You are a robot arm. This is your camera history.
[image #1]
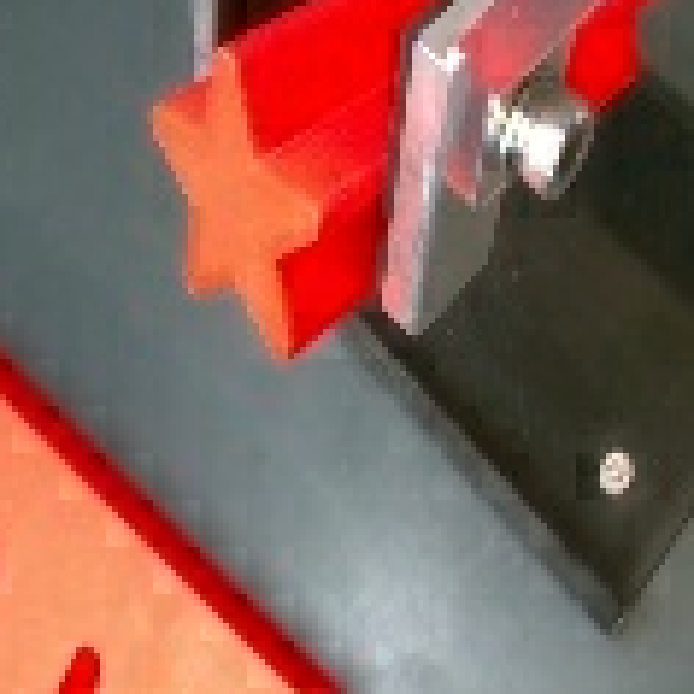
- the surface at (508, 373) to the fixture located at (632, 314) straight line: 1.6 inches.
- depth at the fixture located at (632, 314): 12.0 inches.
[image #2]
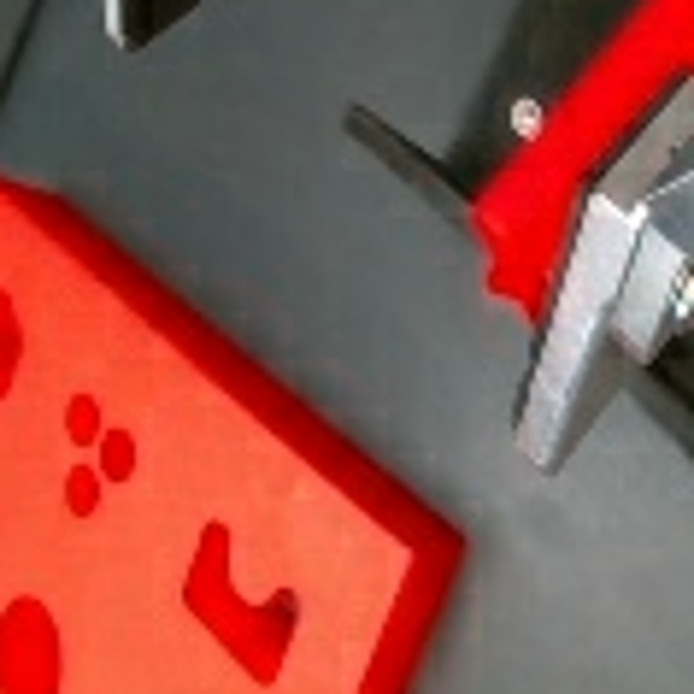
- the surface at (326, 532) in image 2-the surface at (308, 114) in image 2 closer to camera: The surface at (326, 532) in image 2.
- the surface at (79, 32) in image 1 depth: 15.2 inches.
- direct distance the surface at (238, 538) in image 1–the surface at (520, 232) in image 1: 5.0 inches.
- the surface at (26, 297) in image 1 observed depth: 14.6 inches.
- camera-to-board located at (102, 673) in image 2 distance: 13.1 inches.
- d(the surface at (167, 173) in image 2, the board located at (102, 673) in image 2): 6.3 inches.
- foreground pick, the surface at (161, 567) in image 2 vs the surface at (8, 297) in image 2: The surface at (161, 567) in image 2.
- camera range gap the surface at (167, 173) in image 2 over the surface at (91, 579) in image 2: 2.2 inches.
